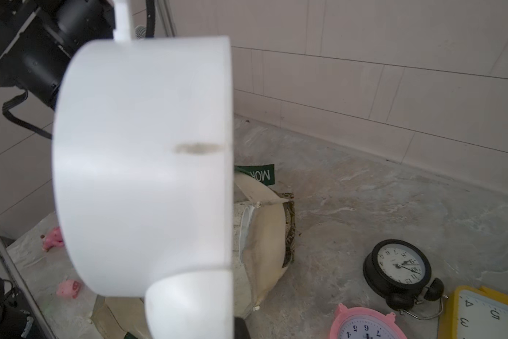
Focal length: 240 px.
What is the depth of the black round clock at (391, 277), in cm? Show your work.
Physical size ≈ 9.6 cm
Endpoints: (377, 293), (419, 250)
Size in the image = √((419 − 377)² + (293 − 250)²) = 60 px
Distance from the camera = focal length × physical size ÷ size in the image = 240 × 9.6 ÷ 60 = 38.4 cm
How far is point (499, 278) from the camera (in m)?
0.396
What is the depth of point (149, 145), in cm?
5.6
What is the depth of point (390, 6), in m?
0.451
